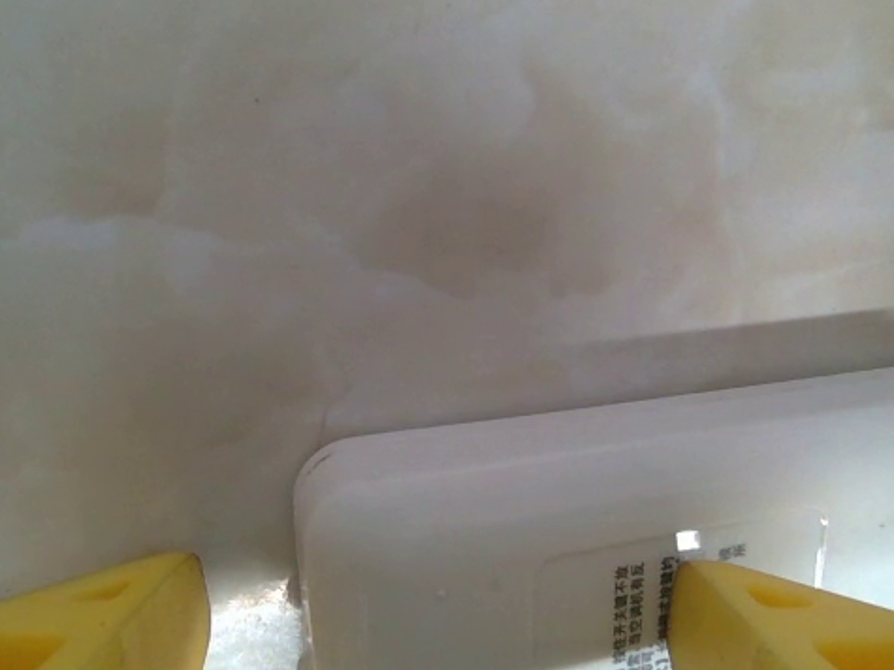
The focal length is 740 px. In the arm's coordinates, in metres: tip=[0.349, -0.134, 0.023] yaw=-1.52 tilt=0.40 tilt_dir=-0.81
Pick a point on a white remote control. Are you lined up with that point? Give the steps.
White remote control: pixel (484, 526)
Where the gripper would land: (440, 594)
Error right in the picture ≈ 0.003 m
Error up in the picture ≈ 0.013 m
Picture right, in the arm's axes = (cos(yaw), sin(yaw)) = (cos(-1.52), sin(-1.52)) = (0.051, -0.999)
Picture up, in the arm's axes = (-sin(yaw), cos(yaw)) = (0.999, 0.051)
Move = error right × picture right + error up × picture up = 0.003 × (0.051, -0.999) + 0.013 × (0.999, 0.051) = (0.013, -0.002) m
Goal = tip + move = (0.349, -0.134) + (0.013, -0.002) = (0.362, -0.136) m
Distance to move = √(0.013² + (-0.002)²) = 0.013 m
Lined up (within 0.02 m)? 0.013 < 0.02, so yes
